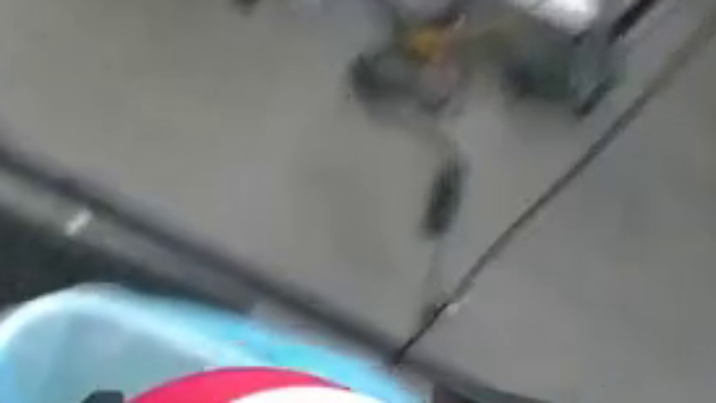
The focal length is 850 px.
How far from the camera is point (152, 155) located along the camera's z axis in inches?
72.64

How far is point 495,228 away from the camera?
7.695ft

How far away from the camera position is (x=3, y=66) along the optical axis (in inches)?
69.21

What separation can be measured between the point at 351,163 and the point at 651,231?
1051 millimetres

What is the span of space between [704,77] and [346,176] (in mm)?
1932

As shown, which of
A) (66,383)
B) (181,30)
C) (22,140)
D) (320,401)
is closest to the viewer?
(320,401)

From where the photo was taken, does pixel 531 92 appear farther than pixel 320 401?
Yes

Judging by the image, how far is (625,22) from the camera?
3.00 meters

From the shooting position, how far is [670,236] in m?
2.78

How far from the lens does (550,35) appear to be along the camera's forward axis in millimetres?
2896

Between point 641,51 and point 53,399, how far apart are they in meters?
3.40

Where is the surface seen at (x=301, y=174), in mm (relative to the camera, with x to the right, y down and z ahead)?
(-143, -65, 2073)

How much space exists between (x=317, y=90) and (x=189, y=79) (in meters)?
0.38

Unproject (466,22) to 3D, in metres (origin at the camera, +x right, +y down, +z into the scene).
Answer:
(0.311, -0.543, 2.773)

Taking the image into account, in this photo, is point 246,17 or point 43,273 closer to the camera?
point 43,273

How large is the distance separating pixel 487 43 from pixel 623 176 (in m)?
0.59

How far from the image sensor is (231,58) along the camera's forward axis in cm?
219.5

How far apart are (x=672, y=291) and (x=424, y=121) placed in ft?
2.83

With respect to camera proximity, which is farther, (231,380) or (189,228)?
(189,228)

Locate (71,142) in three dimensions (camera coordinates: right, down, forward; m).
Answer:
(-0.607, -0.128, 1.737)

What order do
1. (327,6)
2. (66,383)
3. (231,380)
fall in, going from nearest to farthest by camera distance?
(231,380)
(66,383)
(327,6)

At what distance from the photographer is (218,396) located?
0.11 m

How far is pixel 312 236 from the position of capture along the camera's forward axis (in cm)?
196.3
